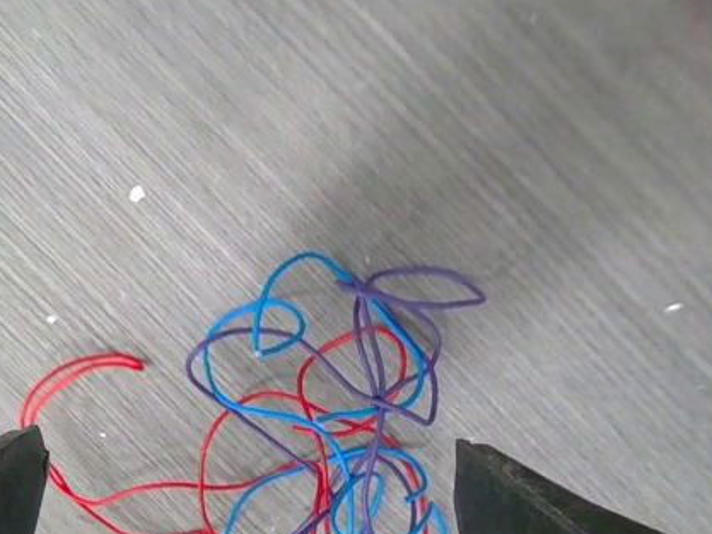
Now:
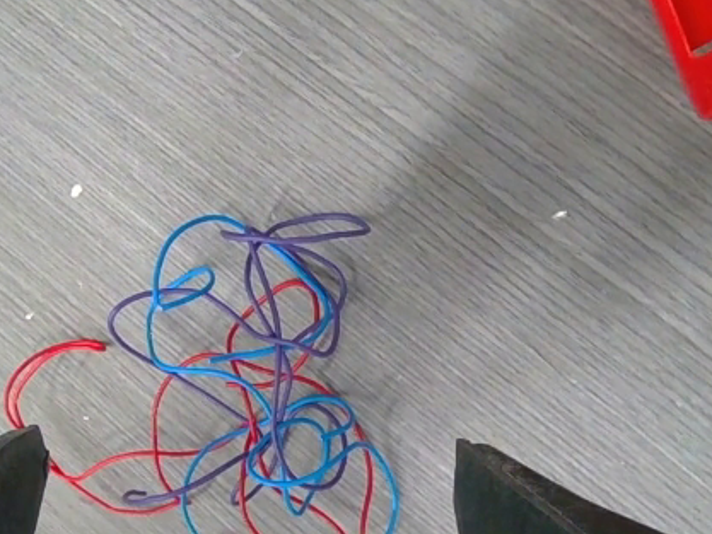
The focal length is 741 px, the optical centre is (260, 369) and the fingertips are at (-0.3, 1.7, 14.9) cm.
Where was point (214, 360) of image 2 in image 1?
[284, 402]
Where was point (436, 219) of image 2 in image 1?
[545, 291]
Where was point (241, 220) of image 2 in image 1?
[335, 261]
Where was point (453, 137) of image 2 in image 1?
[582, 214]
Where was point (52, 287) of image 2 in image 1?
[86, 292]
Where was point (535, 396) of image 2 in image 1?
[607, 474]
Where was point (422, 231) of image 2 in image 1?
[527, 300]
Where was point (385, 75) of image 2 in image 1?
[522, 139]
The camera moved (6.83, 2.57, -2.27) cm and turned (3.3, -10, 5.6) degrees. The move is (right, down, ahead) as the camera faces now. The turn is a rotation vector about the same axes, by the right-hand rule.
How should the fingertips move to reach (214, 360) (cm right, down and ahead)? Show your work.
Same point in image 1: (284, 402)
Lens distortion: small
Corrected for the turn = (284, 402) rotated by (-3.3, 10, -5.6) degrees = (421, 437)
Parallax in x = 421 − 214 = 207 px
Pixels from centre = 421 − 260 = 161 px
Depth = (focal length × move right − pixels from centre × move ahead) / parallax = (741 × 6.83 − 161 × (-2.27)) / 207 = (5061.03 − (-365.47)) / 207 = 5426.5 / 207 = 26.2 cm
Right of the camera = (x − centre x) × depth / focal length = (214 − 260) × 26.2 / 741 = -1.6 cm
Down from the camera = (y − centre y) × depth / focal length = (360 − 369) × 26.2 / 741 = -0.3 cm
From the fingertips = (right, down, depth) − fingertips = (-1.6, -0.3, 26.2) − (-0.3, 1.7, 14.9) = (-1.3, -2.0, 11.3) cm
If I closed now, would that point be between the fingertips? no
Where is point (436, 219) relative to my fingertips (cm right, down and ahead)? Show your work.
Same point in image 1: (545, 291)
Lens distortion: small
Corrected for the turn = (545, 291) rotated by (-3.3, 10, -5.6) degrees = (695, 293)
Parallax in x = 695 − 436 = 259 px
Pixels from centre = 695 − 260 = 435 px
Depth = (focal length × move right − pixels from centre × move ahead) / parallax = (741 × 6.83 − 435 × (-2.27)) / 259 = (5061.03 − (-987.45)) / 259 = 6048.48 / 259 = 23.4 cm
Right of the camera = (x − centre x) × depth / focal length = (436 − 260) × 23.4 / 741 = 5.6 cm
Down from the camera = (y − centre y) × depth / focal length = (219 − 369) × 23.4 / 741 = -4.7 cm
From the fingertips = (right, down, depth) − fingertips = (5.6, -4.7, 23.4) − (-0.3, 1.7, 14.9) = (5.9, -6.4, 8.5) cm
If I closed now, would that point be between the fingertips? no
